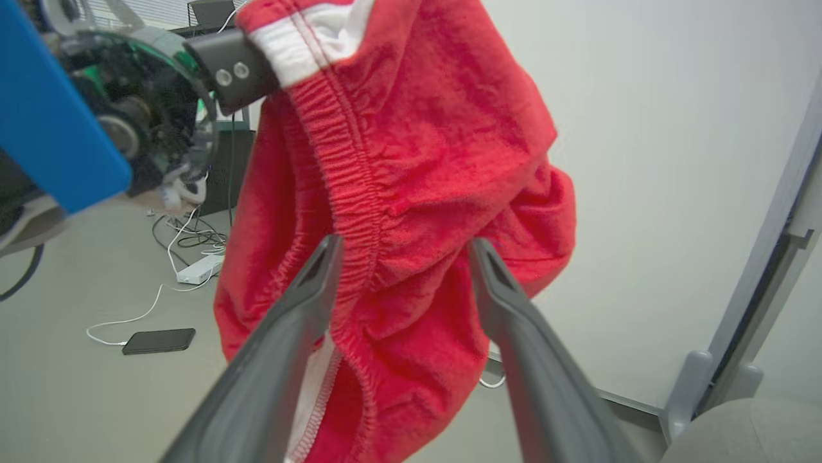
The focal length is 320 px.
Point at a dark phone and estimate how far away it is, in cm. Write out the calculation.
Position in the image: (172, 339)
Opposite edges: (126, 343), (192, 338)
Size in pixels = √((192 − 126)² + (343 − 338)²) = 66 px
Actual size ≈ 17.0 cm
Depth = focal length × actual size ÷ size in pixels = 320 × 17.0 ÷ 66 = 82.4 cm
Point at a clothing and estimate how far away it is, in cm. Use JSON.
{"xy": [398, 164], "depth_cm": 11.0}
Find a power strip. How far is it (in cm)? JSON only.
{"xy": [203, 269], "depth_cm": 119.0}
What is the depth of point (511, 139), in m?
0.12
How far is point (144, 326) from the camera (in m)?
0.90
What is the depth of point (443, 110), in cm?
11.6
